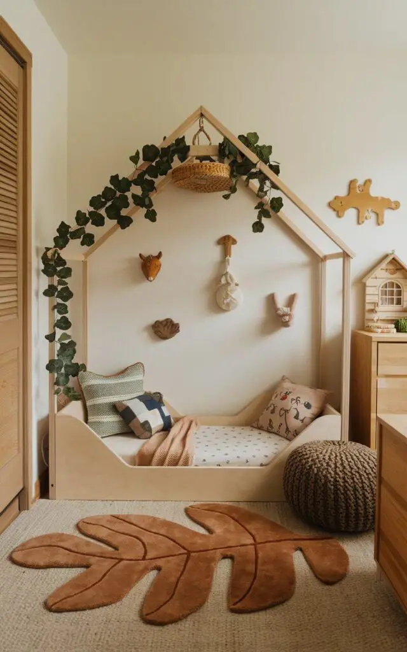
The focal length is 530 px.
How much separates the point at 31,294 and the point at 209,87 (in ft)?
5.71

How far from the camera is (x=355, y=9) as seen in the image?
2752 millimetres

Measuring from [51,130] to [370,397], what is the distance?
7.81 ft

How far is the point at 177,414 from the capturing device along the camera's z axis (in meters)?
3.36

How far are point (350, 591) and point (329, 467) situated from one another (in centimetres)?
55

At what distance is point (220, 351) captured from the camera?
340 cm

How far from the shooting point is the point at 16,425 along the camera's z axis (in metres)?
2.56

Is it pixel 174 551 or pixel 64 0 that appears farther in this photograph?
pixel 64 0

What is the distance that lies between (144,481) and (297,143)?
224 centimetres

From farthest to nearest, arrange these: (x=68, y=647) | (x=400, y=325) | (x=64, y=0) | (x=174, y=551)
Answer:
(x=400, y=325) > (x=64, y=0) > (x=174, y=551) > (x=68, y=647)

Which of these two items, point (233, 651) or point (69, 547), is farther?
point (69, 547)

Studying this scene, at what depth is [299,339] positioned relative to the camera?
339 cm

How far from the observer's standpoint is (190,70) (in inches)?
130

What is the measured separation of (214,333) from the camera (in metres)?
3.39

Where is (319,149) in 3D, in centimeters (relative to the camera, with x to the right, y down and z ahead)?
(74, -112, 334)

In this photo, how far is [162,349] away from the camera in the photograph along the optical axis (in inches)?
133

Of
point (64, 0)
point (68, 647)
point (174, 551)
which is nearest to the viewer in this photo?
point (68, 647)

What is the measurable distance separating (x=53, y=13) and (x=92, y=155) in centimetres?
79

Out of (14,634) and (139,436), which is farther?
(139,436)

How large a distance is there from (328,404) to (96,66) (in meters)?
2.54

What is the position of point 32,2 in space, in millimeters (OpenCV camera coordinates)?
(-880, -1666, 2709)

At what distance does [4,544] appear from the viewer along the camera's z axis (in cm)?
228

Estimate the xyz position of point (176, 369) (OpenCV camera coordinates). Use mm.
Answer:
(-174, 281, 3393)
